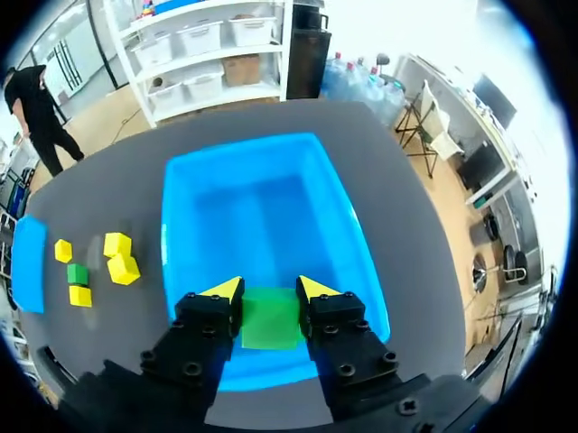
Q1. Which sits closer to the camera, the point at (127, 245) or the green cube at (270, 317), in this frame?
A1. the green cube at (270, 317)

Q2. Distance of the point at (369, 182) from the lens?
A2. 26.5cm

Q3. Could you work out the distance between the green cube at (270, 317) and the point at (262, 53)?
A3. 181.3cm

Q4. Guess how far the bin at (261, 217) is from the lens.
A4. 22.9cm

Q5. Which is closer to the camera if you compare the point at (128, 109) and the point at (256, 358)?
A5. the point at (256, 358)

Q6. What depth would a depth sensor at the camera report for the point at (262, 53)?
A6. 122.4cm

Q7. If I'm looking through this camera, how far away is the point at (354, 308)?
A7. 7.5cm

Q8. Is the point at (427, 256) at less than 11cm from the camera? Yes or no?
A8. no

